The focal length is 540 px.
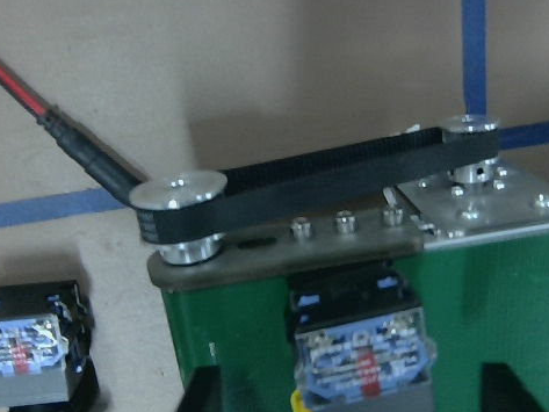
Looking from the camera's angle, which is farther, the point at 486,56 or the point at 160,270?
the point at 486,56

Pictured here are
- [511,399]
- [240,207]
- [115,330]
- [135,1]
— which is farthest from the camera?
[115,330]

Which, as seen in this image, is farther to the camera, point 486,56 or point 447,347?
point 486,56

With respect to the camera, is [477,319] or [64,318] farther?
[64,318]

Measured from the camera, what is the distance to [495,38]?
21.0cm

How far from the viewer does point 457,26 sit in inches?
8.15

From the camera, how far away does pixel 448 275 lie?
0.535 ft

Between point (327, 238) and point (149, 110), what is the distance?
0.092 metres

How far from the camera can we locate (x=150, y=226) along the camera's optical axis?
0.152m

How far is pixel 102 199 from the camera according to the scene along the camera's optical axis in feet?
0.721

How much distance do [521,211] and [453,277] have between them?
1.24 inches

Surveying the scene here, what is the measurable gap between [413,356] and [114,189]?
0.127 m

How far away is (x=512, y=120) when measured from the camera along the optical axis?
22.2cm

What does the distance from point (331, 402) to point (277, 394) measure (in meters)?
0.025

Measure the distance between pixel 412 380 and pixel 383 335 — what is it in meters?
0.017

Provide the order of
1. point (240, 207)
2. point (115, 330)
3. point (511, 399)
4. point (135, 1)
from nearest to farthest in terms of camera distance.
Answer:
point (511, 399) < point (240, 207) < point (135, 1) < point (115, 330)

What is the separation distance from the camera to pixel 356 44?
0.206 metres

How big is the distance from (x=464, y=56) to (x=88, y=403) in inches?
8.55

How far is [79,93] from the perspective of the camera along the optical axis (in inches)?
8.06

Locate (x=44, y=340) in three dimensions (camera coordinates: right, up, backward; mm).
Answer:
(-86, -51, -209)

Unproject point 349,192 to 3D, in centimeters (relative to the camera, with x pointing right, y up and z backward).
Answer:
(2.3, 0.4, -16.5)

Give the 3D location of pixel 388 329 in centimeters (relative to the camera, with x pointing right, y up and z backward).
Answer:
(3.1, -3.4, -14.8)

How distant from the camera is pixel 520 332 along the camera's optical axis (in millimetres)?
173
